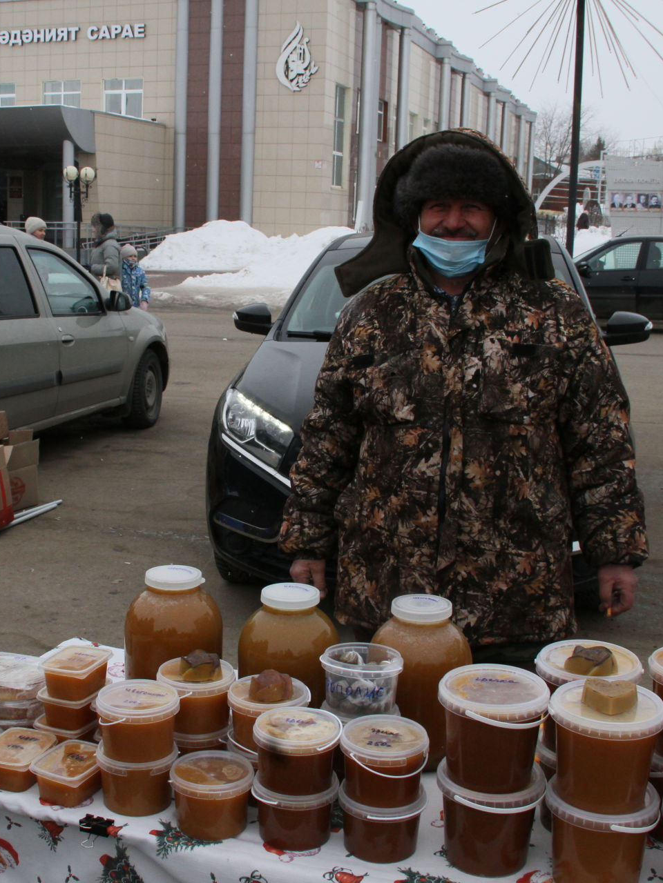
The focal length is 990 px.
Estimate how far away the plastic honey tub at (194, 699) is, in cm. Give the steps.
Opposite edges: (156, 678), (236, 678)
Physical span ≈ 15.7 cm
Span in pixels = 236 - 156 = 80 px
Depth = focal length * physical span / span in pixels = 990 * 15.7 / 80 = 194.3 cm
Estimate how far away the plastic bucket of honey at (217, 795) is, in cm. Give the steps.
Opposite edges: (212, 750), (212, 840)
Physical span ≈ 16.4 cm
Span in pixels = 840 - 750 = 90 px
Depth = focal length * physical span / span in pixels = 990 * 16.4 / 90 = 180.4 cm
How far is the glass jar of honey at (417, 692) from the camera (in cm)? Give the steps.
Opposite edges: (404, 594), (432, 769)
Physical span ≈ 34.7 cm
Span in pixels = sqrt((432 - 404)^2 + (769 - 594)^2) = 177 px
Depth = focal length * physical span / span in pixels = 990 * 34.7 / 177 = 194.1 cm
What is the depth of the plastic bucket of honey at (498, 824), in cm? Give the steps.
Opposite edges: (443, 759), (521, 868)
Physical span ≈ 22.8 cm
Span in pixels = sqrt((521 - 443)^2 + (868 - 759)^2) = 134 px
Depth = focal length * physical span / span in pixels = 990 * 22.8 / 134 = 168.4 cm
